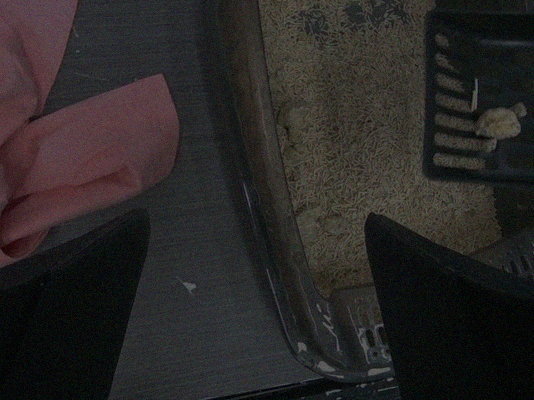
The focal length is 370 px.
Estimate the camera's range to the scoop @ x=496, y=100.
Maybe 0.208 metres.
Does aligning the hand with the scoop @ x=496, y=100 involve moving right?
Yes.
